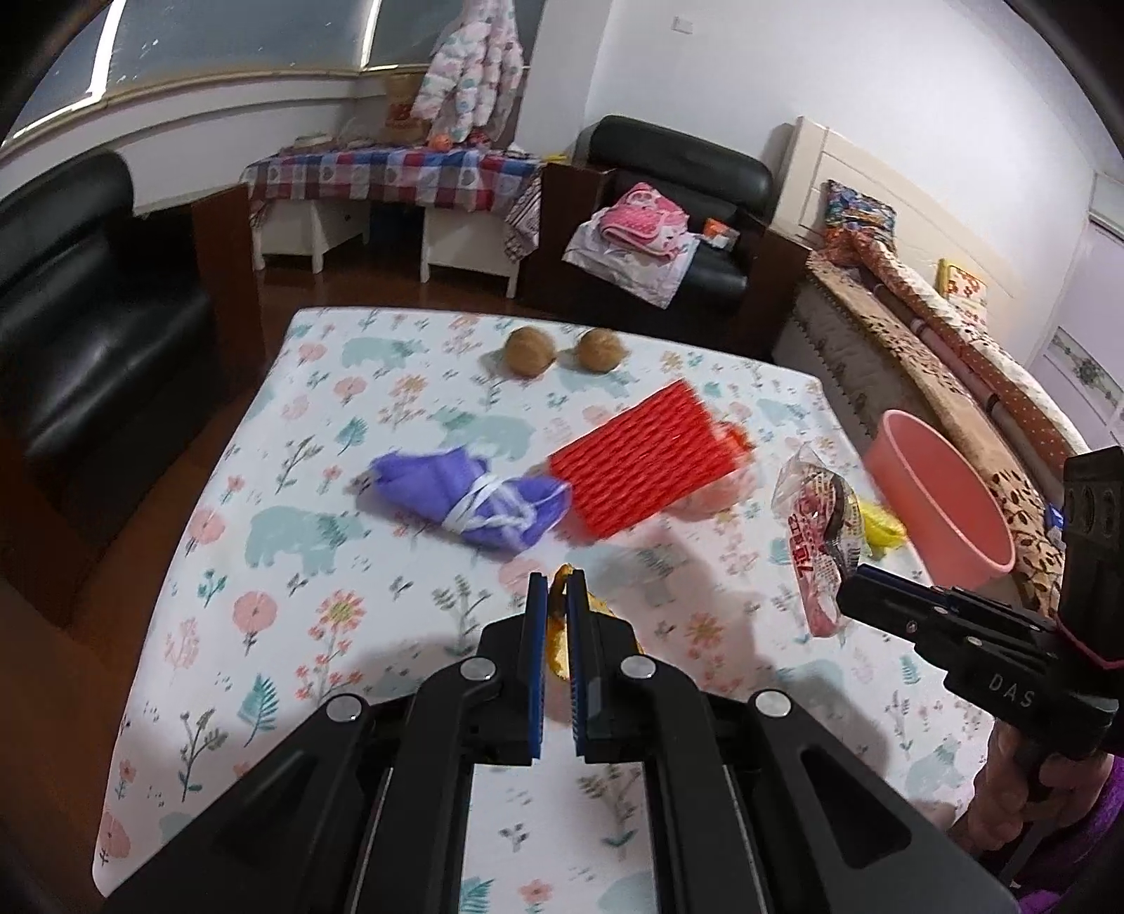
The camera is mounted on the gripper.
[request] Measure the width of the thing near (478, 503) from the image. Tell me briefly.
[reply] My estimate is 4.0 cm.
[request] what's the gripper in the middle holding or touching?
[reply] its jaws are nearly closed at a small yellow-orange item, but it's hard to tell if they're actually gripping it.
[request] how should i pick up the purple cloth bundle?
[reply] pinch it gently around the middle
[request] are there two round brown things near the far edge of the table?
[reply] yes, two of them
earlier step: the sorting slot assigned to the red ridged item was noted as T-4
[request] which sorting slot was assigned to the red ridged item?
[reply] the red ridged item was assigned to slot T-4.
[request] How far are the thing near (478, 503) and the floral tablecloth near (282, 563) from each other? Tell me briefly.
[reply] Somewhere around 10.3 cm.
